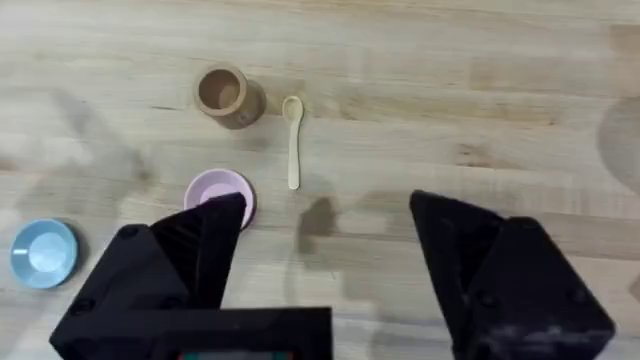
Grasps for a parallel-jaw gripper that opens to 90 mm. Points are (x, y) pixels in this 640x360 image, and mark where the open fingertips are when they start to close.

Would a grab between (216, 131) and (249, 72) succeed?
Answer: Yes

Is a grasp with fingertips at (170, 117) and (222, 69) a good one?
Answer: No

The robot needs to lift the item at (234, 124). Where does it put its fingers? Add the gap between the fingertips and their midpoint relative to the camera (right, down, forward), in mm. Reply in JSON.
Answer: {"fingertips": [[202, 123], [255, 76]], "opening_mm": 80, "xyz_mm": [-106, -84, 411]}

